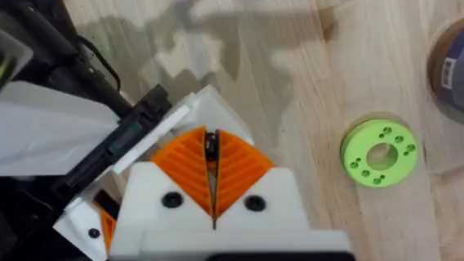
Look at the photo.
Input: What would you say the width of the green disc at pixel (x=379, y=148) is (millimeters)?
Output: About 89 millimeters.
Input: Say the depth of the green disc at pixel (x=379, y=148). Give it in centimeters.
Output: Its depth is about 38.5 centimeters.
